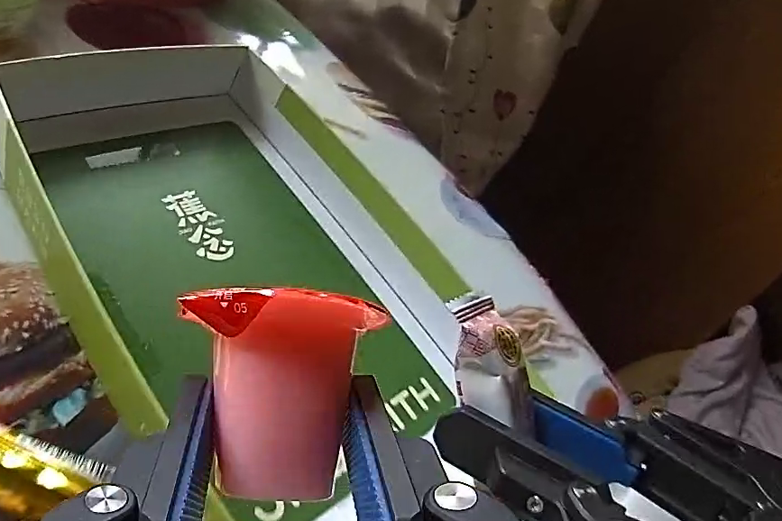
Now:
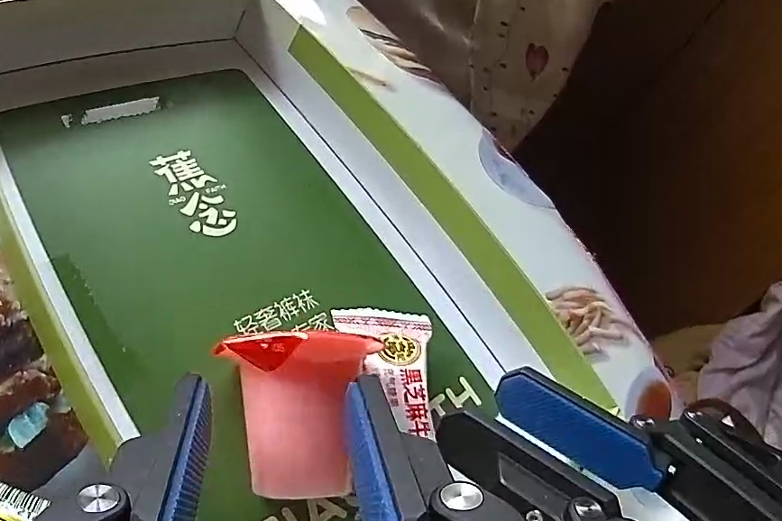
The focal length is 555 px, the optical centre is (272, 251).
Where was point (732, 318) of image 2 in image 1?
[701, 343]
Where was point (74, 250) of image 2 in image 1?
[103, 268]
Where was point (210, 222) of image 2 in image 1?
[213, 249]
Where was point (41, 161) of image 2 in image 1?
[71, 195]
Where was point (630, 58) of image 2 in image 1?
[596, 99]
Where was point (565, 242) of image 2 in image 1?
[518, 269]
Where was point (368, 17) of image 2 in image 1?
[344, 72]
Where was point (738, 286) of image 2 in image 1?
[704, 310]
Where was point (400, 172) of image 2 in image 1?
[369, 208]
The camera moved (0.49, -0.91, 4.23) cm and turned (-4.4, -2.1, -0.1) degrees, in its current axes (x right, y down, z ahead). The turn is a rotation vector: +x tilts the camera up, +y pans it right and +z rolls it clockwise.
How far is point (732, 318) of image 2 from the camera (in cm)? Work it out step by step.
Same point in image 1: (701, 343)
Lens distortion: too large to triangulate
Estimated depth ≈ 71.1 cm
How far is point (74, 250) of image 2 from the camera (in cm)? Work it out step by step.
Same point in image 1: (103, 268)
Lens distortion: too large to triangulate
Estimated depth ≈ 16.9 cm
